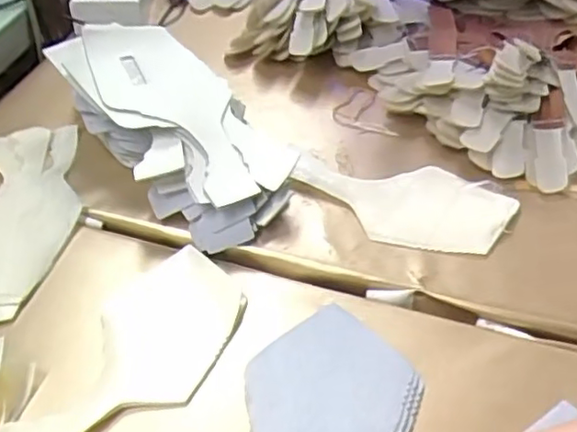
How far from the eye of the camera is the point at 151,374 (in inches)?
15.37

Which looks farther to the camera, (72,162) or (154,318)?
(72,162)

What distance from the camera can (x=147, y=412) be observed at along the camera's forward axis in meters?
0.371

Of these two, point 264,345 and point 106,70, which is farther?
point 106,70

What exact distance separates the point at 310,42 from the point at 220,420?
1.140ft

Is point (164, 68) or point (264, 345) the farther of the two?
point (164, 68)

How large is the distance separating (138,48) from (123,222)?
145 mm

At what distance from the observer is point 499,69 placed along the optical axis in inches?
19.76

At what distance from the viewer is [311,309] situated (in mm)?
424

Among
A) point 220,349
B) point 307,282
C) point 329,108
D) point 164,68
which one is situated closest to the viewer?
point 220,349

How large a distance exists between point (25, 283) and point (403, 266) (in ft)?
0.845

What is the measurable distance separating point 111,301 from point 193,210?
3.34 inches

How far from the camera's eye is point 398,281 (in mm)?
443

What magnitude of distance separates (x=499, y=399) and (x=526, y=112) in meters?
0.240

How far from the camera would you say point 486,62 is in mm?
548

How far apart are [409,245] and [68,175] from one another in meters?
0.265

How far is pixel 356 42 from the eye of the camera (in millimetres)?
602

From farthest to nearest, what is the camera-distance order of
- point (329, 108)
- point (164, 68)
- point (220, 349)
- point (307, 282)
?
point (329, 108) > point (164, 68) > point (307, 282) > point (220, 349)

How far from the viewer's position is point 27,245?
446 mm

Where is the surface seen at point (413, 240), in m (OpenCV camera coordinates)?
(0.089, 0.017, 0.462)

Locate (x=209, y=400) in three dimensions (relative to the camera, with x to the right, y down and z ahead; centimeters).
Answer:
(-4.7, 10.9, 38.0)

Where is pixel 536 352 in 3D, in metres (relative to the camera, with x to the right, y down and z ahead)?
(0.156, 0.086, 0.410)

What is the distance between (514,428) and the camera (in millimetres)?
373
